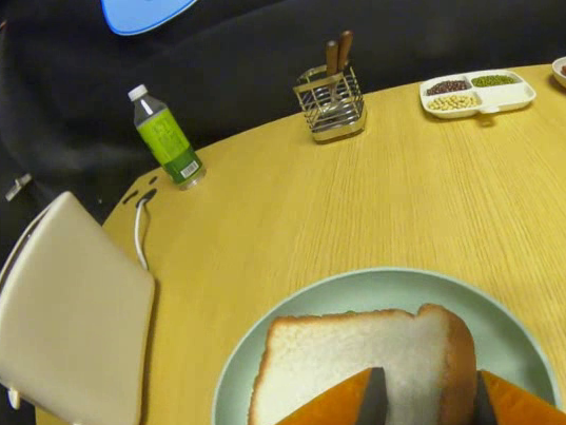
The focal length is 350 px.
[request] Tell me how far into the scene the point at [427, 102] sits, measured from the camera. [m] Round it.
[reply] approximately 0.41 meters
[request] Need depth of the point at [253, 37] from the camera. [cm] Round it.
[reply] approximately 58 centimeters
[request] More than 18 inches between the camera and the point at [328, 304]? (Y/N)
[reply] N
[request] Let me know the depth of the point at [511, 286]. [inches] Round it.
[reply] approximately 7 inches
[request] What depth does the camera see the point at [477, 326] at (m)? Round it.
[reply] approximately 0.16 meters
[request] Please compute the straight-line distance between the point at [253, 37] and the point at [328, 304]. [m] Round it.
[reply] approximately 0.58 meters
